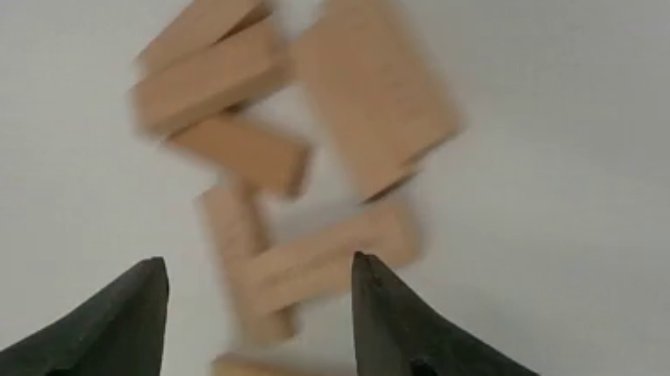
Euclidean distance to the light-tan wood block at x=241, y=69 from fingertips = 7 in
